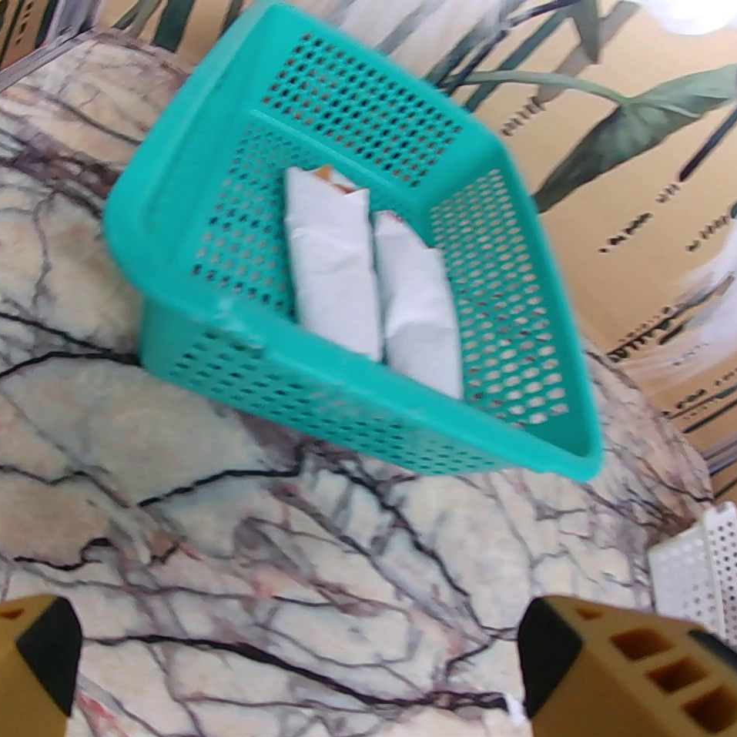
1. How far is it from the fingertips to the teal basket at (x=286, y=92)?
Around 16.4 inches, I'd say.
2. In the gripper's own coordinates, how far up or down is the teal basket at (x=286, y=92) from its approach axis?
Move 4.9 inches up.
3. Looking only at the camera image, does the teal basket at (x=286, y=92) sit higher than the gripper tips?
Yes.
